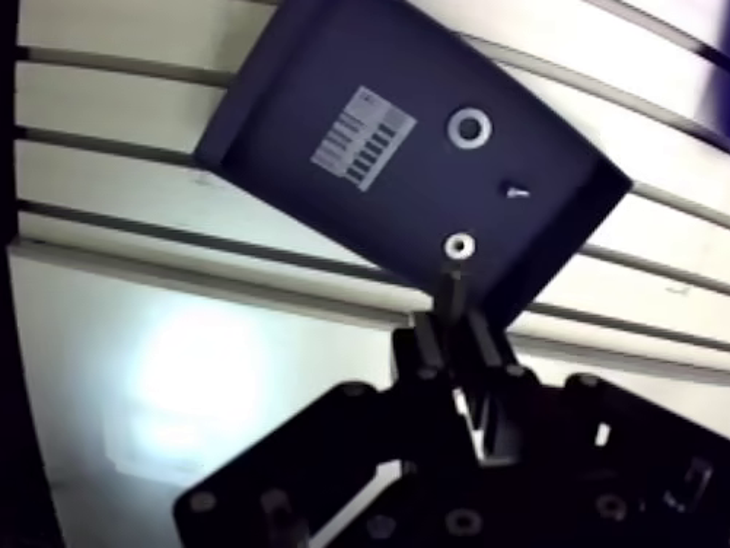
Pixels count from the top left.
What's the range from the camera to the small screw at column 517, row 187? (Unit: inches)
12.3 in
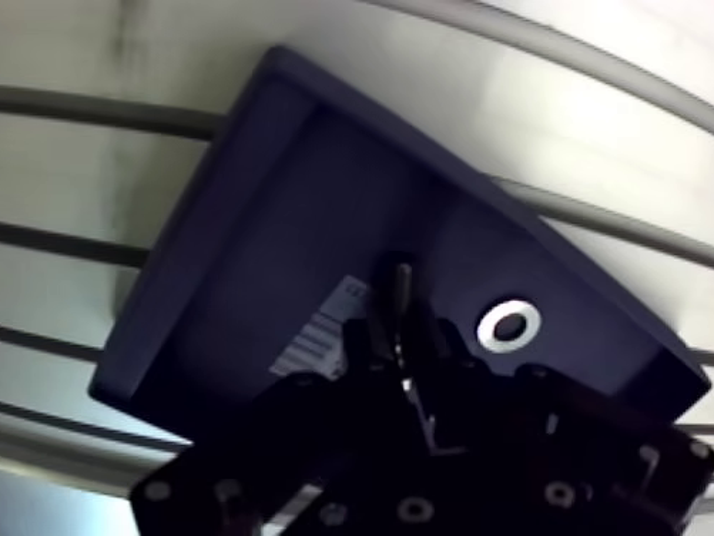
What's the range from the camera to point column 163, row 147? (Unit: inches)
6.0 in
